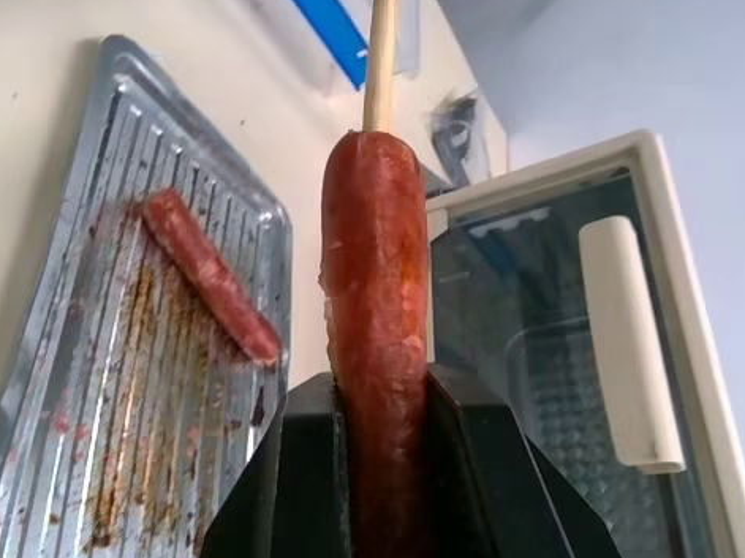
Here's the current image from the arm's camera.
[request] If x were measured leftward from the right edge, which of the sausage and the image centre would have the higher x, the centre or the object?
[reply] the object
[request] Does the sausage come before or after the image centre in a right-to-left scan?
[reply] after
